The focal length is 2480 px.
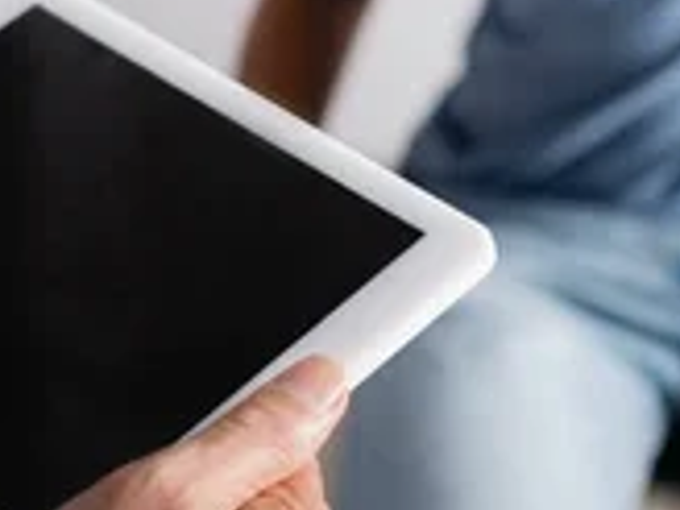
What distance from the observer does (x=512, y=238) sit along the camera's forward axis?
41.5 inches

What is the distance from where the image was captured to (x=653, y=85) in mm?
1038

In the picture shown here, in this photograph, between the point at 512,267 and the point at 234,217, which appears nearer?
the point at 234,217

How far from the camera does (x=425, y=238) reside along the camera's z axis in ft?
2.36

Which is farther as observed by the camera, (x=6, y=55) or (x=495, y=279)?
(x=495, y=279)

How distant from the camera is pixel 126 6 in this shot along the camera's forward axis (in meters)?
1.37

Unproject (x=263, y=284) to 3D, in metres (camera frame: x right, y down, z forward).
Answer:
(-0.02, 0.01, 0.75)

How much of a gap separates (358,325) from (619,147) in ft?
1.24

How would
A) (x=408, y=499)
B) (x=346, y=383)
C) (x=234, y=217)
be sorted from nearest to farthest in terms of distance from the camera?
(x=346, y=383) < (x=234, y=217) < (x=408, y=499)

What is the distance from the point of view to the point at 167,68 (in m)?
0.80

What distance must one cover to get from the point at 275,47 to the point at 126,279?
0.35m

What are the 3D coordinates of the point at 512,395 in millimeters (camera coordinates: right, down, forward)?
(67, 55, 966)

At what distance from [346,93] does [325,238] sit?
2.03 feet

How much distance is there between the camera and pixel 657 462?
1.09 meters

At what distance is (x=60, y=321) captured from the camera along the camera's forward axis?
783 millimetres

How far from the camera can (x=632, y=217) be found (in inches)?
41.2

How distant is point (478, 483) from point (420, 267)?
245 millimetres

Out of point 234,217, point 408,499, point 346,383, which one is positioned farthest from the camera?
point 408,499

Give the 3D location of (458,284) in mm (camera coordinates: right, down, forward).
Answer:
(33, 8, 701)

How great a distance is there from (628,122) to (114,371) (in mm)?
351

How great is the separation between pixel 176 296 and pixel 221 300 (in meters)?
0.02

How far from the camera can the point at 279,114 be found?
785 millimetres

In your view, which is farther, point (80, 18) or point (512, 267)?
point (512, 267)
